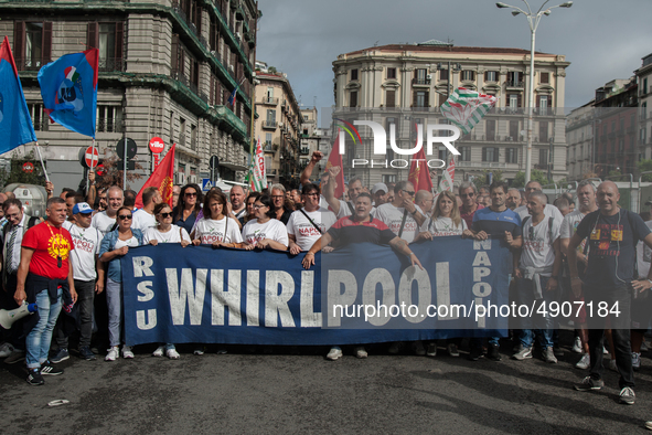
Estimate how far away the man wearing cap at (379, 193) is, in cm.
537.5
